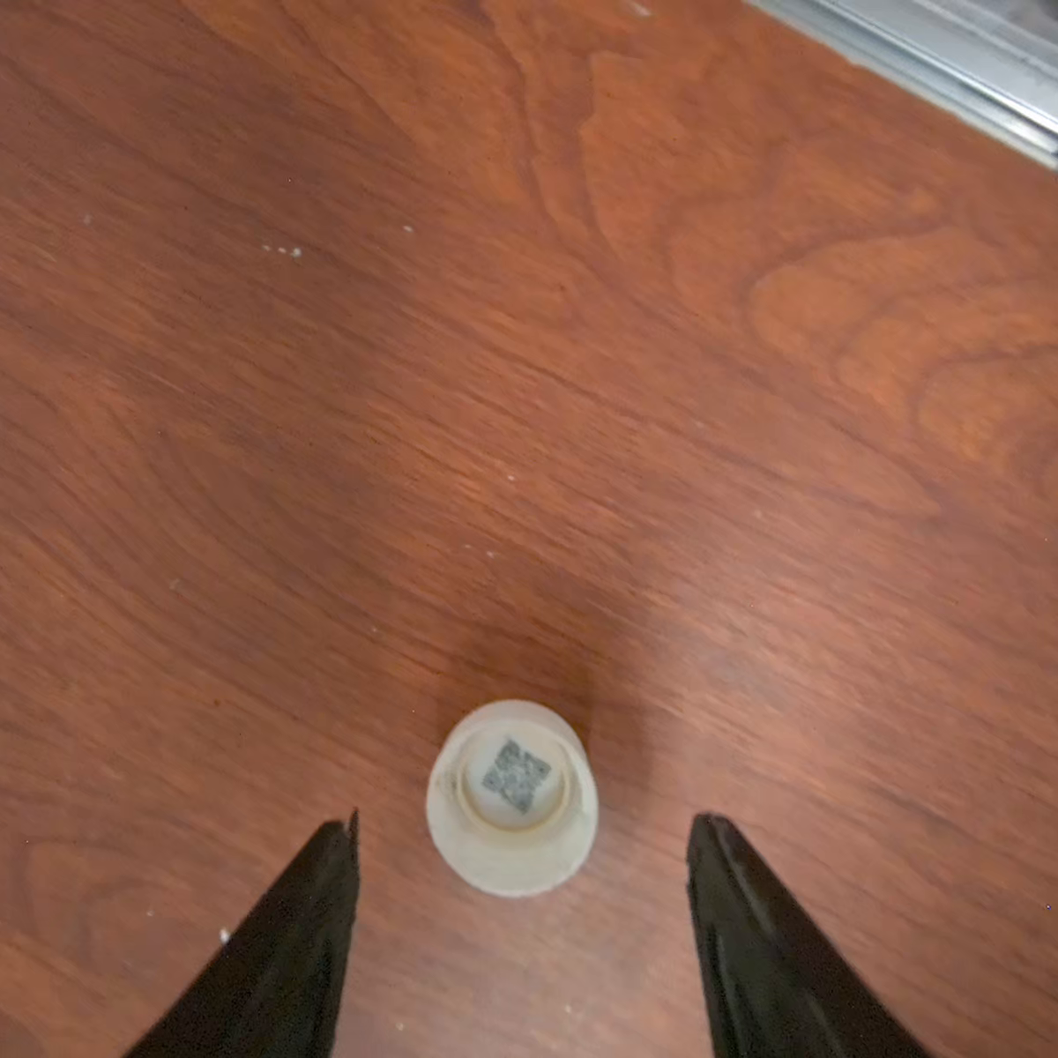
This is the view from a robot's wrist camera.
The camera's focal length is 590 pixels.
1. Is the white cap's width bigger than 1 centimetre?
yep
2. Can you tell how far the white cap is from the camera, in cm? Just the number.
10.9
